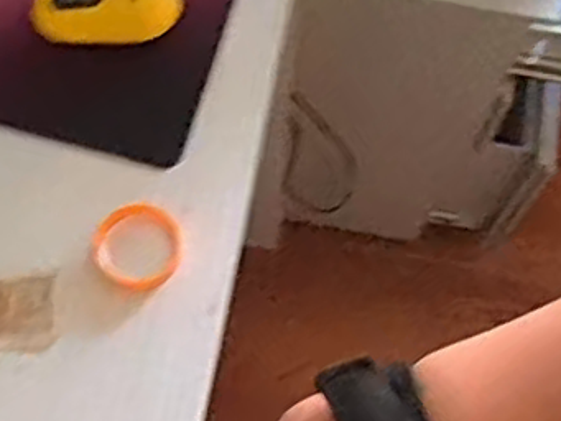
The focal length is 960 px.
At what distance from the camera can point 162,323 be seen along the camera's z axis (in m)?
0.62

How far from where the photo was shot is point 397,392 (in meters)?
0.32

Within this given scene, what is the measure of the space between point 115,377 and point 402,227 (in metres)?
0.84

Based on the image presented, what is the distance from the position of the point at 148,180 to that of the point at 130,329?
0.331ft

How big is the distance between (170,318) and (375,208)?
798mm

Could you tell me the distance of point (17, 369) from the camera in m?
0.60

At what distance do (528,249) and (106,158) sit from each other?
0.87m

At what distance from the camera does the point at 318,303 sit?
1.40 metres

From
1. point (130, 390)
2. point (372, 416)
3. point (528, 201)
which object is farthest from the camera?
point (528, 201)

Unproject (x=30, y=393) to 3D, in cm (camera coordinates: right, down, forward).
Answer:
(-15.7, 11.5, 59.9)

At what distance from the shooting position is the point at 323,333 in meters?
1.40

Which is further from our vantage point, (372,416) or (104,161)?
(104,161)

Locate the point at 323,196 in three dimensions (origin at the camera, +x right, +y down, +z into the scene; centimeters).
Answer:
(5.6, -1.8, 127.3)

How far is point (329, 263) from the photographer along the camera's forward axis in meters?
1.41

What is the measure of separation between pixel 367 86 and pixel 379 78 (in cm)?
2.1

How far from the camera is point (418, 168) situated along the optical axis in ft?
4.49

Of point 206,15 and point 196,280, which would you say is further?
point 206,15

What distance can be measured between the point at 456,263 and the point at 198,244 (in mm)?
833

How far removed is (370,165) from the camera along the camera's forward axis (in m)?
1.36

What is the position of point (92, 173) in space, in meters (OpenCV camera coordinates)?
(-0.126, -0.025, 0.645)

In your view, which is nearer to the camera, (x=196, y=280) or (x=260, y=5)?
(x=196, y=280)

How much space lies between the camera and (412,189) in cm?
138.4

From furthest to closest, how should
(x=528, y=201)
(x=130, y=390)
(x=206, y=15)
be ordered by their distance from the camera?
(x=528, y=201) > (x=206, y=15) > (x=130, y=390)
